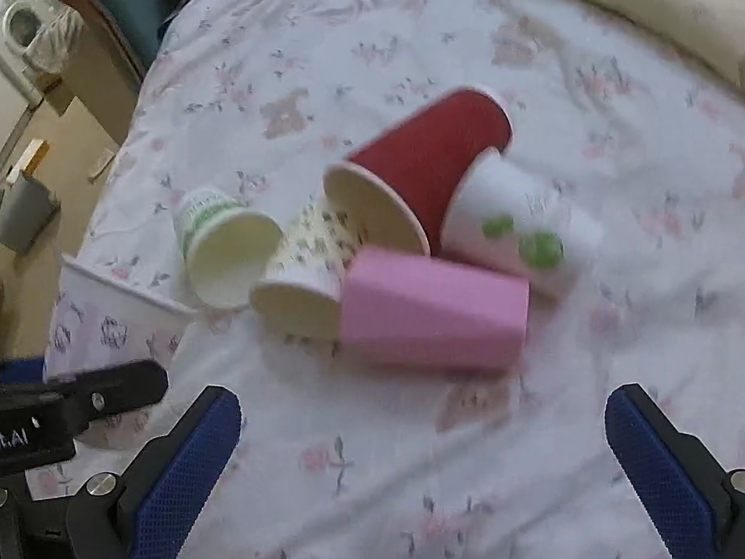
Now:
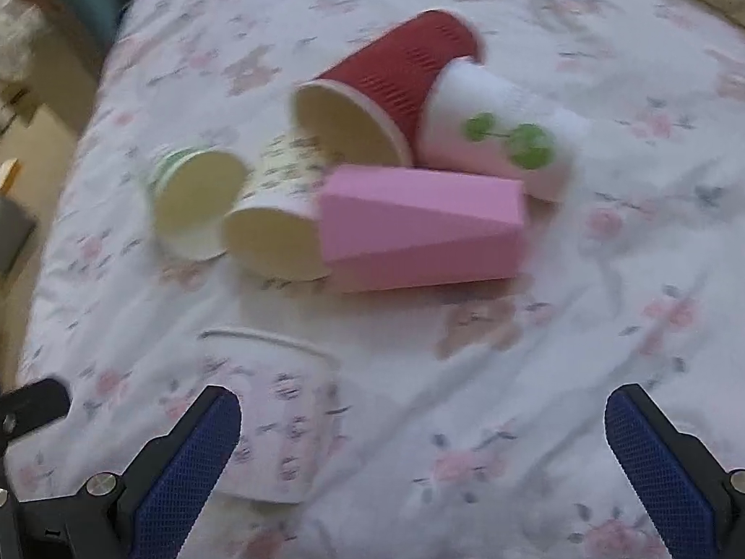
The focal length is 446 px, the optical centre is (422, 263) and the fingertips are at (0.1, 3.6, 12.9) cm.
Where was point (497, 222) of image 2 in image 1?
[503, 324]
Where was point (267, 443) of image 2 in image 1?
[275, 485]
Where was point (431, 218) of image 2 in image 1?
[444, 314]
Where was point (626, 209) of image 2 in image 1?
[624, 309]
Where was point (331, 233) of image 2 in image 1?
[352, 316]
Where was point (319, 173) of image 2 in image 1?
[345, 251]
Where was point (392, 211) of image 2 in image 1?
[409, 304]
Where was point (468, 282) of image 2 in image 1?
[472, 368]
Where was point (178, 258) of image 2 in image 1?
[205, 303]
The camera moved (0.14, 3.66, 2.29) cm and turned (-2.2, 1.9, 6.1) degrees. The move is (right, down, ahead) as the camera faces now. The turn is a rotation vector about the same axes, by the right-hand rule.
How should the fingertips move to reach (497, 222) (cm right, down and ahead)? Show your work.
In image 1: (503, 324)
Lens distortion: small
With the camera's turn undone = (503, 324) rotated by (2.2, -1.9, -6.1) degrees = (493, 298)
Shift in y = 298 - 222 = 76 px
Pixels from centre = 298 - 263 = 35 px
Depth = (focal length * move down - pixels from centre * move ahead) / shift = (446 * 3.66 - 35 * 2.29) / 76 = (1632.36 - 80.15) / 76 = 1552.21 / 76 = 20.4 cm
Right of the camera = (x - centre x) * depth / focal length = (497 - 422) * 20.4 / 446 = 3.4 cm
Down from the camera = (y - centre y) * depth / focal length = (222 - 263) * 20.4 / 446 = -1.9 cm
Offset = (right, down, depth) - fingertips = (3.4, -1.9, 20.4) - (0.1, 3.6, 12.9) = (3.3, -5.5, 7.5) cm
Between the fingers? no
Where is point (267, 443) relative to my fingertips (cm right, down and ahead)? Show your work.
In image 1: (275, 485)
Lens distortion: too large to triangulate
Depth ~ 16.8 cm
Right of the camera ~ -6.5 cm
Down from the camera ~ 7.5 cm
Offset = (right, down, depth) - fingertips = (-6.5, 7.5, 16.8) - (0.1, 3.6, 12.9) = (-6.6, 3.9, 3.9) cm
Between the fingers? no
